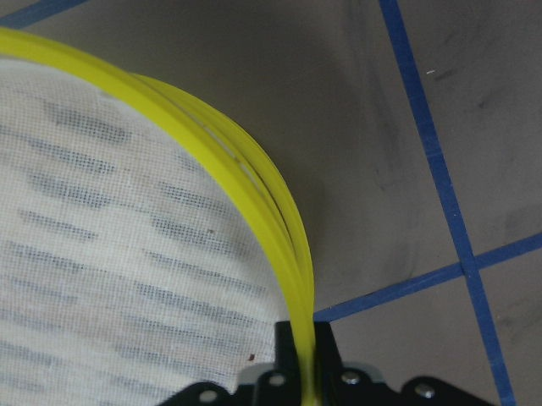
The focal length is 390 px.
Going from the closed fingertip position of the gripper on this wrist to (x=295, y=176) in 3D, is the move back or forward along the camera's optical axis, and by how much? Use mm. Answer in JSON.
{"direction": "forward", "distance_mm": 82}

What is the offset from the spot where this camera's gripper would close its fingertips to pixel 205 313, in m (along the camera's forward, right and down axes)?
(0.005, -0.041, -0.012)

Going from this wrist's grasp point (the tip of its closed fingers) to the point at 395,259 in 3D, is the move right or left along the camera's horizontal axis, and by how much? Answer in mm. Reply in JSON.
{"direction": "right", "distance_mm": 66}

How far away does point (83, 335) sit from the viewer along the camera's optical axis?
17.3 centimetres

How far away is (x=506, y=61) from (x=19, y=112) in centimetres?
25.1

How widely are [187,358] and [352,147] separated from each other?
0.15 m

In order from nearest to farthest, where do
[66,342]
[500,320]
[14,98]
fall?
[14,98] < [66,342] < [500,320]

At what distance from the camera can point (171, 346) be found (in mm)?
170

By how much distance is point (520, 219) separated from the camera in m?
0.25

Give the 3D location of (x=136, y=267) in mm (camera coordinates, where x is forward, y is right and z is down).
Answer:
(164, -59, 28)

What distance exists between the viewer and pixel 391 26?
0.744 ft

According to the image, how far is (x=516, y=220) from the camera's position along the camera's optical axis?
246 millimetres

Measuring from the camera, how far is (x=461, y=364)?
0.863 ft

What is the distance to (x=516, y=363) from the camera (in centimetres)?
26.3

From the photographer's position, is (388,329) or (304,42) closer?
(304,42)

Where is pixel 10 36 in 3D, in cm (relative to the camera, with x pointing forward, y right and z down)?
(11.0, -7.6, -4.7)

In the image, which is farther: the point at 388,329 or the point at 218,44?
the point at 388,329

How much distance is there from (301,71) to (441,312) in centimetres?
17.8

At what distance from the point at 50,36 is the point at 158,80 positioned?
0.07 metres

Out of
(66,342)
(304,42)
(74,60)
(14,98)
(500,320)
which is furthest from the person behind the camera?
(500,320)

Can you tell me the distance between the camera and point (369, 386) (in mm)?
109

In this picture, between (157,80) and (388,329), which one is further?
(388,329)

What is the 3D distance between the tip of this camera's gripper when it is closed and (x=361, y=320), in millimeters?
109

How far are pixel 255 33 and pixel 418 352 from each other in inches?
9.00

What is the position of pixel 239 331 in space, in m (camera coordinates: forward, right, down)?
(0.165, -0.016, 0.055)

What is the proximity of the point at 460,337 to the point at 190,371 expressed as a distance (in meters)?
0.18

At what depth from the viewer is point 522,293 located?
0.25 meters
